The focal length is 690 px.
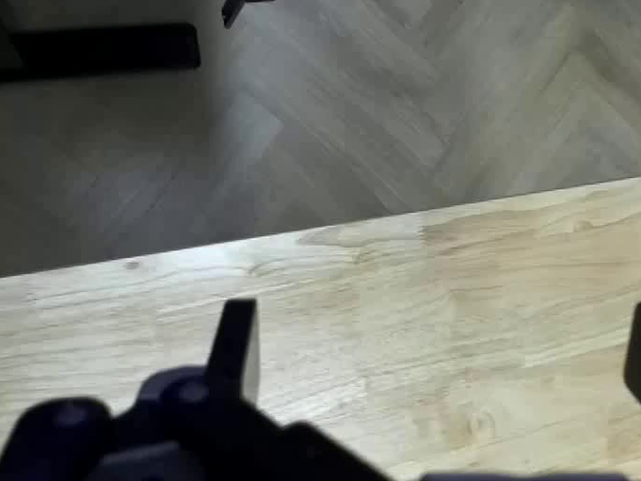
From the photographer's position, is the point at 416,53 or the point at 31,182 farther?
the point at 416,53

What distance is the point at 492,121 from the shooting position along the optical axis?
1358mm

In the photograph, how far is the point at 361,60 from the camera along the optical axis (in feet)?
4.177

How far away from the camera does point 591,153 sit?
4.680ft

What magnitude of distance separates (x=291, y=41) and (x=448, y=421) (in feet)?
2.826

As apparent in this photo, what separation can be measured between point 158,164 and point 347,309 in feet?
2.422

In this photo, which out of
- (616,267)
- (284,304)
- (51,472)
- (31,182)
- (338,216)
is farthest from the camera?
(338,216)

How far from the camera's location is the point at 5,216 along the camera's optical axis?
1102 millimetres

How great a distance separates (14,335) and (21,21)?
2.678 ft

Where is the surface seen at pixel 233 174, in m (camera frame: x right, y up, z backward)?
(-0.152, 0.115, -1.208)

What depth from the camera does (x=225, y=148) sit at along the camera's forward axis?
1.202 metres

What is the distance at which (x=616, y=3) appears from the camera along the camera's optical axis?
1440 millimetres

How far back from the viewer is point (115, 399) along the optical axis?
0.471 m

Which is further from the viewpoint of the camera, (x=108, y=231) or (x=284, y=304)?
(x=108, y=231)

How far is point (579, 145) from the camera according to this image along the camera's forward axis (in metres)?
1.418

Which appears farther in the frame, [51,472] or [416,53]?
[416,53]

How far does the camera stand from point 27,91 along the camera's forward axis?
3.631ft

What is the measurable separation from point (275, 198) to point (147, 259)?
30.00 inches

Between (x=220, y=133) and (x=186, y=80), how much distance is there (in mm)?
105

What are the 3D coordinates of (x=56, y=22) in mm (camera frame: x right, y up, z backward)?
(-426, 353, -1115)

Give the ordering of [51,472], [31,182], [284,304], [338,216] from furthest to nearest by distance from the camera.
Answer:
[338,216] → [31,182] → [284,304] → [51,472]

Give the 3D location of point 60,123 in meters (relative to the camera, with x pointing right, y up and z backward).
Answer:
(-0.423, 0.190, -1.123)

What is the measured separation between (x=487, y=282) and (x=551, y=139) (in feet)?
3.086
